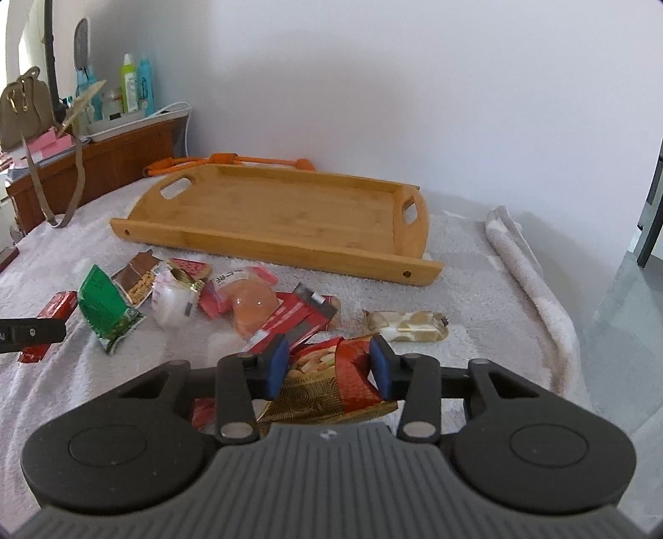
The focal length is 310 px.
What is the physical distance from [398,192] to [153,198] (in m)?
0.356

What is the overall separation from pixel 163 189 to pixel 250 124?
346 millimetres

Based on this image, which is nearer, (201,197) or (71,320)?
(71,320)

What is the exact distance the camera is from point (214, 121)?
2.289 feet

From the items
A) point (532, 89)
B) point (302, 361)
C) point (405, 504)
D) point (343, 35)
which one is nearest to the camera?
point (405, 504)

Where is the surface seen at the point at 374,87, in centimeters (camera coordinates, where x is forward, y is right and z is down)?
(47.9, 7.5, -31.8)

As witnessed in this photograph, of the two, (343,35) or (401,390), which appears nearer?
(401,390)

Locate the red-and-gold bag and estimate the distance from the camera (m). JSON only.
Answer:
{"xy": [333, 385], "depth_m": 0.112}

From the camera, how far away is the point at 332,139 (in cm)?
57.0

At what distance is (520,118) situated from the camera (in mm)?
381

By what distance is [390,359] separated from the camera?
0.101 metres

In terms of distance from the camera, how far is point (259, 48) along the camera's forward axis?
0.538 m

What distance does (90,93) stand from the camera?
0.508 m

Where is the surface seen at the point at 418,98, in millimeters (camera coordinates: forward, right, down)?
(451, 145, -284)

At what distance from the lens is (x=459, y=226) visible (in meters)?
0.425

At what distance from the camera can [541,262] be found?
41.7cm

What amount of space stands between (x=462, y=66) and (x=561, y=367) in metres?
0.443

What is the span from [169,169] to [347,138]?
1.243ft
